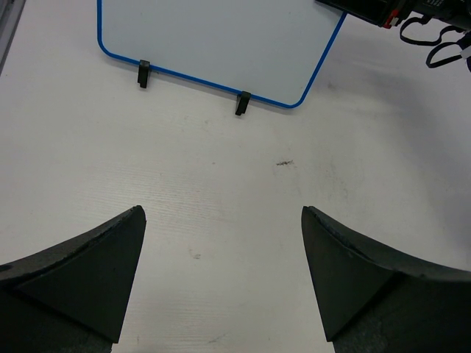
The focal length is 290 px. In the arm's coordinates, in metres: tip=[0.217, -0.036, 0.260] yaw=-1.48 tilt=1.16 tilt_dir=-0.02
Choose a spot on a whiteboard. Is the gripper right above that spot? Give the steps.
Whiteboard: pixel (263, 48)
Where the gripper would land: (186, 240)
Offset right in the image ≈ 0.088 m
Offset up in the image ≈ 0.260 m
Image right, in the arm's axes = (cos(yaw), sin(yaw)) = (cos(-1.48), sin(-1.48)) = (0.091, -0.996)
Image up, in the arm's axes = (-sin(yaw), cos(yaw)) = (0.996, 0.091)
Move = offset right * image right + offset up * image up = 0.088 * (0.091, -0.996) + 0.260 * (0.996, 0.091) = (0.267, -0.064) m
Goal = tip + move = (0.217, -0.036) + (0.267, -0.064) = (0.484, -0.100) m
Distance to move = sqrt(0.267^2 + (-0.064)^2) = 0.275 m
Lined up (within 0.02 m)? 0.275 >= 0.02, so no
